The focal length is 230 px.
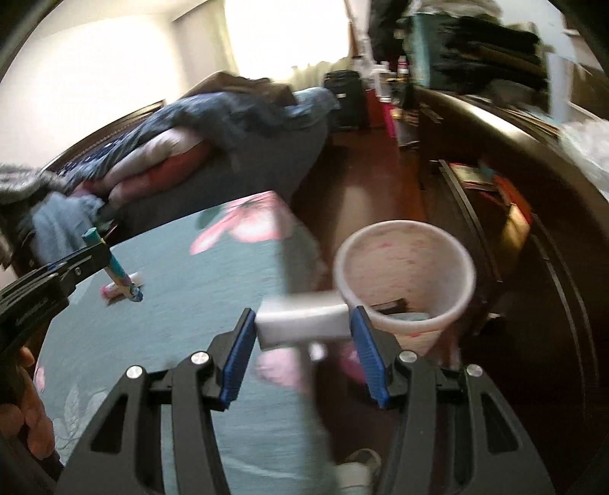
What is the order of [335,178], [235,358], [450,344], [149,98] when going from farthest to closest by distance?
[149,98] > [335,178] > [450,344] > [235,358]

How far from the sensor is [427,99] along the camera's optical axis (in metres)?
0.739

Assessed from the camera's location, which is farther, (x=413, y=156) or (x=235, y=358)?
(x=413, y=156)

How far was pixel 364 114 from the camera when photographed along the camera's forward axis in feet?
7.381

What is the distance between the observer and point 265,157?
83.9 cm

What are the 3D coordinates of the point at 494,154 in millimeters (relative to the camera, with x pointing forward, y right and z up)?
(303, 355, 184)

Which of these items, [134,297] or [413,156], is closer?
[134,297]

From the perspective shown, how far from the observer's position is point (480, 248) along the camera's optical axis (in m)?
0.424

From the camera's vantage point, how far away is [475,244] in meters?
0.449

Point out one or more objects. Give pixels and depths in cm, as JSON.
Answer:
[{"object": "white box", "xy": [303, 322], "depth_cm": 11.5}, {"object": "pale bin", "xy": [405, 267], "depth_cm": 46.2}, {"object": "bench", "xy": [228, 259], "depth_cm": 29.1}]

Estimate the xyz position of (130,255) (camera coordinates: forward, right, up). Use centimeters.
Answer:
(37.0, -34.8, -0.5)

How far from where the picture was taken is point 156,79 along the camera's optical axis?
195.2cm

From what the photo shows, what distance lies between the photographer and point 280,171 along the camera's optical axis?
38.38 inches

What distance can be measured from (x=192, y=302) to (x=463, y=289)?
36.5 cm

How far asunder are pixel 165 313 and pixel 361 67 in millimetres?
3056

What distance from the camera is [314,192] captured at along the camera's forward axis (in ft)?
4.836

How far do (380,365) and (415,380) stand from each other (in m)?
0.014

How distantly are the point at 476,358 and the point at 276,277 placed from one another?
1.616 ft
